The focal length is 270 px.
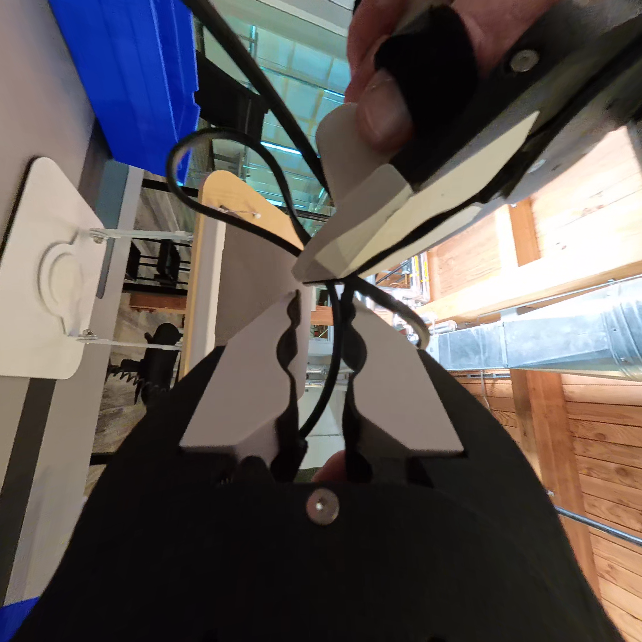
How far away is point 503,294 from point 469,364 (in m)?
0.635

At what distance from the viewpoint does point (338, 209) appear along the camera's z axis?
97 millimetres

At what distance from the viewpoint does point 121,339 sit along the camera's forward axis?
2.342m

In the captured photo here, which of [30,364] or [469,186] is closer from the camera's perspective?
[469,186]

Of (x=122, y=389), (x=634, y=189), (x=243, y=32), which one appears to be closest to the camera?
(x=634, y=189)

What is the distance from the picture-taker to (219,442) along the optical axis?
0.211 feet

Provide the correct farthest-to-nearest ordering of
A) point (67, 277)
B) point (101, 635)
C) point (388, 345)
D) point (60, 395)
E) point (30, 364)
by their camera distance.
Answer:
point (60, 395) → point (67, 277) → point (30, 364) → point (388, 345) → point (101, 635)

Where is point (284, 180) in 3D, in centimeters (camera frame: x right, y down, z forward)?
(-1.8, -6.8, 13.0)

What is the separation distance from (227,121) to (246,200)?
104.6 centimetres

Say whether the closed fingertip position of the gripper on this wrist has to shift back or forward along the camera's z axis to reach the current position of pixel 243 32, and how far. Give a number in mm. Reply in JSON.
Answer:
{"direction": "forward", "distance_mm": 3749}

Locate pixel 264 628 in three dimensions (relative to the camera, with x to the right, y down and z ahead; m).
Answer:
(-0.008, 0.042, 0.037)

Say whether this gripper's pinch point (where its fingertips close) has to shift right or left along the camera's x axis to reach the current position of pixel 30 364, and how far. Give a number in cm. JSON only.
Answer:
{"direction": "left", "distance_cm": 30.6}

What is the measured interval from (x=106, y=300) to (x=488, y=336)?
82.85 inches

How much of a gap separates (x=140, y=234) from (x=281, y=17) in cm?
536.0

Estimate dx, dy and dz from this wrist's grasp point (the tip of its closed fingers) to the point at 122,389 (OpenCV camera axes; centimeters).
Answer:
(-179.5, 63.0, 228.3)

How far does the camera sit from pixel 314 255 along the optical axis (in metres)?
0.106

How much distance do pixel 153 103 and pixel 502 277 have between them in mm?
2425

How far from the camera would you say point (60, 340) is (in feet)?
1.075

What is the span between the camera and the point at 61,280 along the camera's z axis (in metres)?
0.310

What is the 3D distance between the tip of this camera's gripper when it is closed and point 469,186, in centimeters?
8.4

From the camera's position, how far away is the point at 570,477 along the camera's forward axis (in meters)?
1.990

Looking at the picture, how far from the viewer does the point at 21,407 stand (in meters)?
0.282

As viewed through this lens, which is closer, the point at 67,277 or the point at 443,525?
the point at 443,525

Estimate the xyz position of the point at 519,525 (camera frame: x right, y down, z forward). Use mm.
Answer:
(37, 38, 51)

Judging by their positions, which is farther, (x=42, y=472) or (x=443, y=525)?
(x=42, y=472)

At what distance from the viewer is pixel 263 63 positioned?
14.589ft

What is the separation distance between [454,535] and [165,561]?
4.8 cm
